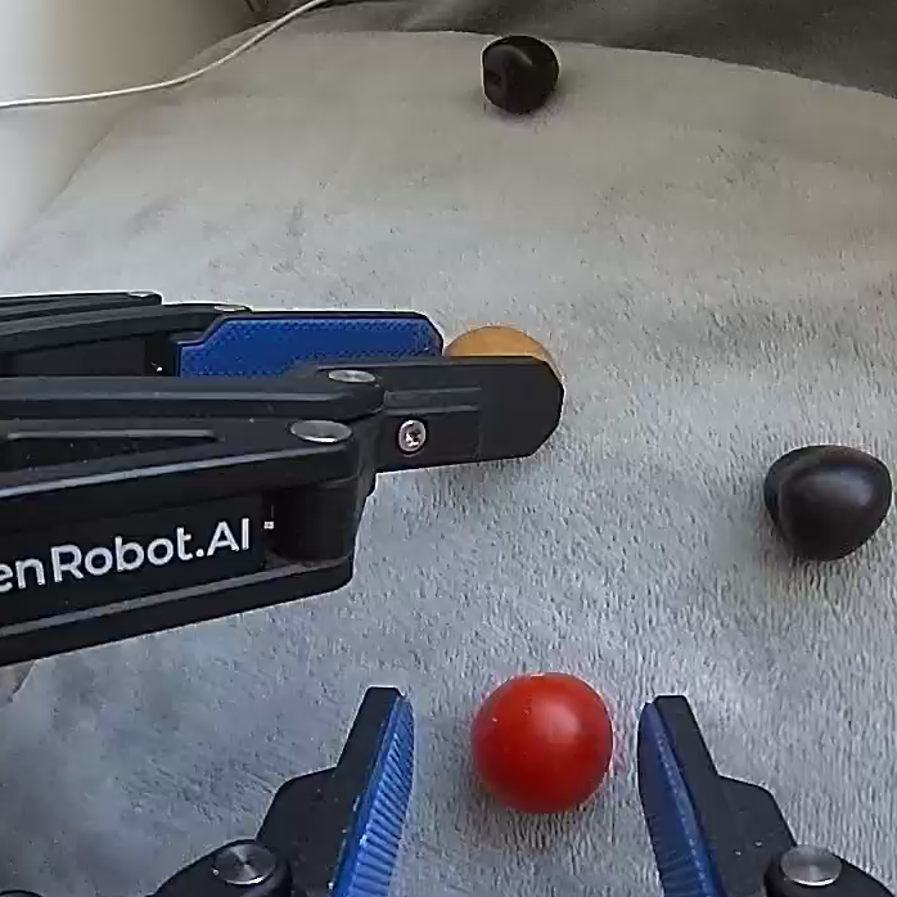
Prompt: distance from camera to the small red tomato?
Response: About 5 in.

Prompt: With the gripper opened to 0.41 in, will the small red tomato fit between the fingers? Reply YES or NO.
Response: NO.

